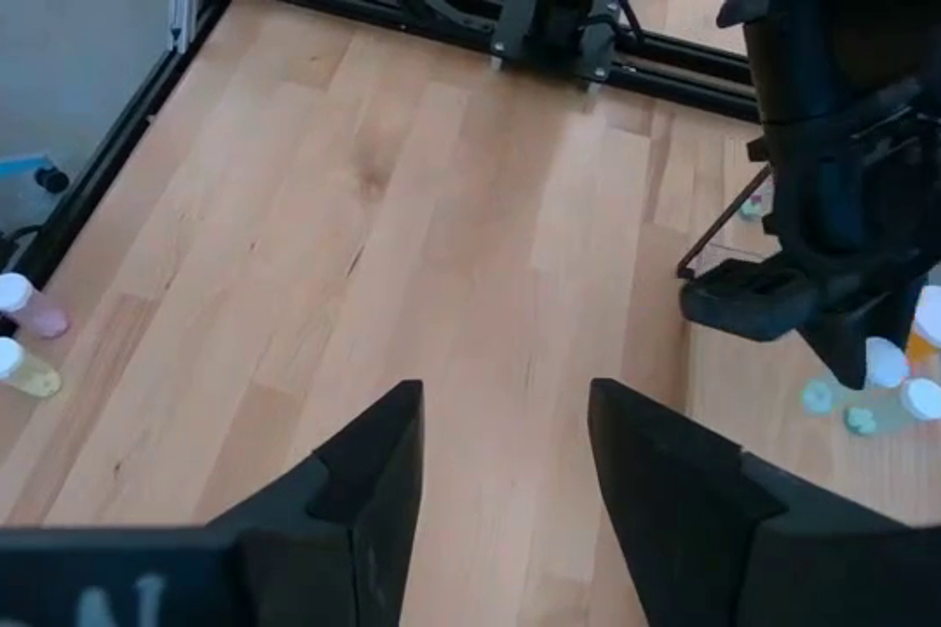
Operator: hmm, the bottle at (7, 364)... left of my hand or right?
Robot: Left.
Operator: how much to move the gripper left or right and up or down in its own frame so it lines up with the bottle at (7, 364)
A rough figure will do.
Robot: 30 centimeters to the left, 11 centimeters down.
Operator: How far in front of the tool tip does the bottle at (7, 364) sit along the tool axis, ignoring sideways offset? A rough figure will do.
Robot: 23 centimeters.
